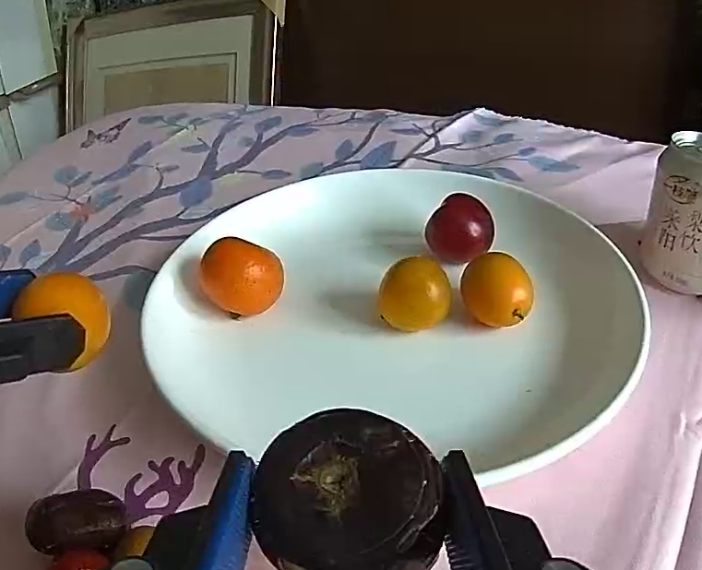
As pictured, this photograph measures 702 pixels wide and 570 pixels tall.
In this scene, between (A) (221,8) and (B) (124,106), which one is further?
(B) (124,106)

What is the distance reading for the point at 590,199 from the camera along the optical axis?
405mm

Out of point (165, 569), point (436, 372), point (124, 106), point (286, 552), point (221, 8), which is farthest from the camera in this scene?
point (124, 106)

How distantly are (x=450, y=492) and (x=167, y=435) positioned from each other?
0.599ft

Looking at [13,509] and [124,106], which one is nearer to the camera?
[13,509]

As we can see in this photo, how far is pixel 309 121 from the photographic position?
0.56 meters

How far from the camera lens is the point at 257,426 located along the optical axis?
0.796 ft

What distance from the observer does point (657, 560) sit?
17.7 cm

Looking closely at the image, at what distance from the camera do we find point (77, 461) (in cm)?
23.7

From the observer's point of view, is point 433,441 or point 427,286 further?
point 427,286

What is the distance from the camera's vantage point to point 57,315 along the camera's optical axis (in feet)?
0.53

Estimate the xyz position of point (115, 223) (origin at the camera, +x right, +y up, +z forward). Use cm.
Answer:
(-18.7, 5.1, 42.4)

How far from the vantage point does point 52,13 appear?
50.06 inches

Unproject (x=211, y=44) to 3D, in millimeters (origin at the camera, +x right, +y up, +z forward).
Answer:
(-307, 538, 1161)

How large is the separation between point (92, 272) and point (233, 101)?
0.90 meters

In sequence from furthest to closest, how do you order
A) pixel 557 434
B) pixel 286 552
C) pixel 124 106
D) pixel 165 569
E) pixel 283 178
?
pixel 124 106 > pixel 283 178 > pixel 557 434 > pixel 286 552 > pixel 165 569

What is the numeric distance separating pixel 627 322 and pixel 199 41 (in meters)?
1.18

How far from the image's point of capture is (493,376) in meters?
0.26

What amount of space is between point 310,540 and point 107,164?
20.75 inches

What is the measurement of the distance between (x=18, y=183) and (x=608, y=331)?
555mm

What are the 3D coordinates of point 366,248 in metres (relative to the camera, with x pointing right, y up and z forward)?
(0.010, 0.023, 0.356)

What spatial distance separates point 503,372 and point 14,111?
148.3 centimetres

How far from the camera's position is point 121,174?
1.647ft
